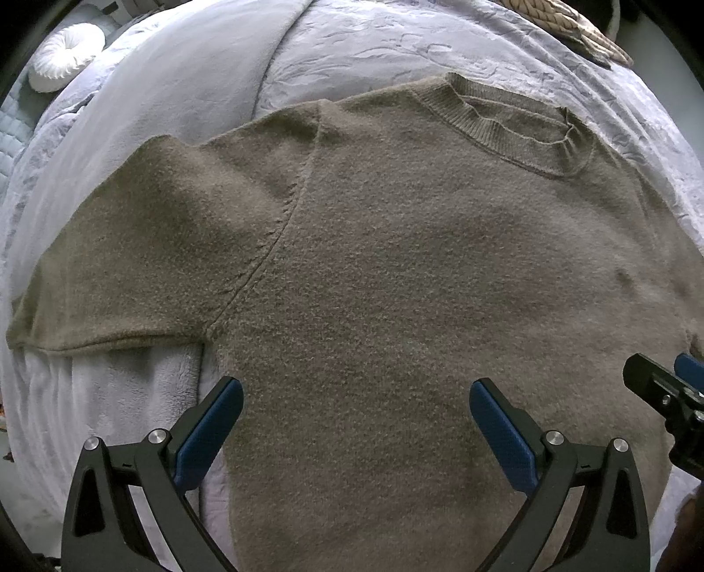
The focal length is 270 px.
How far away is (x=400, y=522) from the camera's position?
98mm

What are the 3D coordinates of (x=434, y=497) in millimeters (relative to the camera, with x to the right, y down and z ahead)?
(40, 98, 101)

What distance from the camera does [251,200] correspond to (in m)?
0.127

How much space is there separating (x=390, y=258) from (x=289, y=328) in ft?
0.182

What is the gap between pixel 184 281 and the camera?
4.82 inches

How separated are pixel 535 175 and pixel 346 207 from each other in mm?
110

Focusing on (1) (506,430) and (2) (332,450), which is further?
(2) (332,450)

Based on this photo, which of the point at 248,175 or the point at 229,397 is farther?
the point at 248,175

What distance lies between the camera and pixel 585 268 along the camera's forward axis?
0.349 feet

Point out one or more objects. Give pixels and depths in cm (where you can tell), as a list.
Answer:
- round white pleated cushion (66, 57)
- pale lilac bedspread (396, 48)
- smooth lilac blanket (185, 88)
- grey-brown knitted short-sleeved sweater (374, 263): 12.1 cm

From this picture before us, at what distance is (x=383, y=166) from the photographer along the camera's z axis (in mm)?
127

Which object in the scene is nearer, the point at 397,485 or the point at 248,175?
the point at 397,485

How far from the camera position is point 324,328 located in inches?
4.71

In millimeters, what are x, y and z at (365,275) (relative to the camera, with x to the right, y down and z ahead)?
(6, -9, 121)

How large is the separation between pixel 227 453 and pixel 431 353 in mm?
115

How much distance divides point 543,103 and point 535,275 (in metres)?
0.132

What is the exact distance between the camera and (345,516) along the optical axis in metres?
0.102

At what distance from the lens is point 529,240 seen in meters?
0.116
